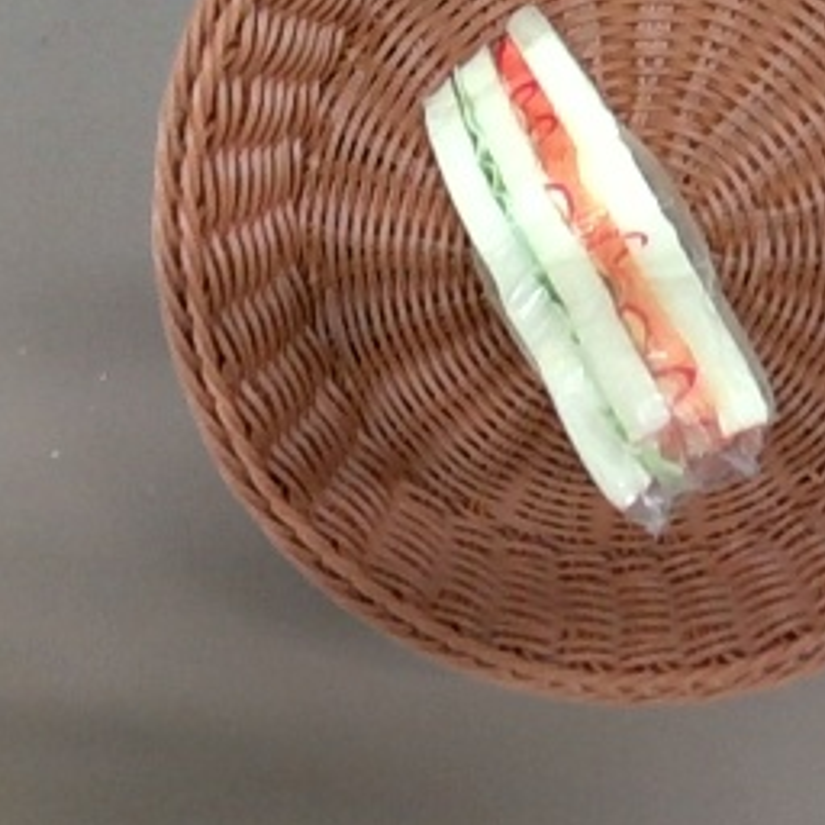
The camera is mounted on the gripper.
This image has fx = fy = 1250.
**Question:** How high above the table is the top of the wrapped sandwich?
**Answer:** It reaches 12.8 centimeters.

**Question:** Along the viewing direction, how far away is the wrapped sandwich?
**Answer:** Depth: 33.4 centimeters.

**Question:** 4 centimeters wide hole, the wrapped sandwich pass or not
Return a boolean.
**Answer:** False

